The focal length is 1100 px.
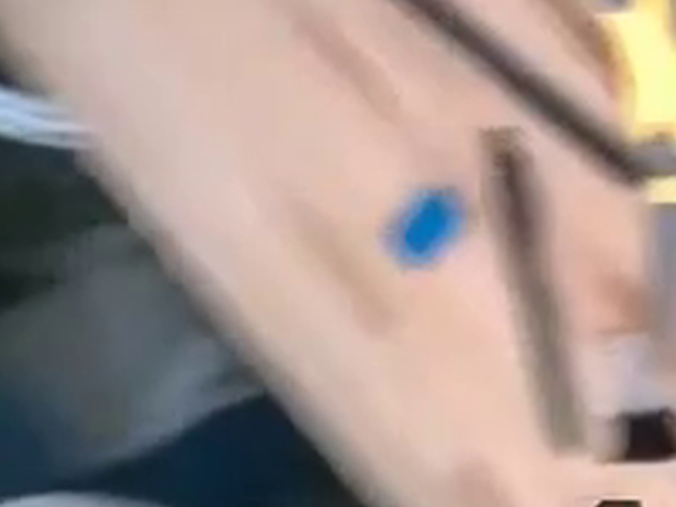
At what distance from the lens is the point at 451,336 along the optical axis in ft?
1.648

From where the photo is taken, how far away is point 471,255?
18.37 inches

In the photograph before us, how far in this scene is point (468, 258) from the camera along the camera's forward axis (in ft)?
1.541

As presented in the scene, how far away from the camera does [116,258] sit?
738 millimetres

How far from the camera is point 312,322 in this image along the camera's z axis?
59.0 centimetres

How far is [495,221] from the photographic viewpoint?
44.7 centimetres

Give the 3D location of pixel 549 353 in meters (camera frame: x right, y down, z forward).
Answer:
(0.088, 0.041, 0.453)

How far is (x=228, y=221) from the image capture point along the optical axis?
613 mm

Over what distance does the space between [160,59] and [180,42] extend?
1.00 inches

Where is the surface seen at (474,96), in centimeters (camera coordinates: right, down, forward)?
(5.3, -6.0, 42.9)

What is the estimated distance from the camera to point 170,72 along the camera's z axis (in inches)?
23.32

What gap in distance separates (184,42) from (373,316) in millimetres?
159

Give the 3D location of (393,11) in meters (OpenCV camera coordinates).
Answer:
(0.024, -0.094, 0.446)

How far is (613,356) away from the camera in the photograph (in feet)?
1.391
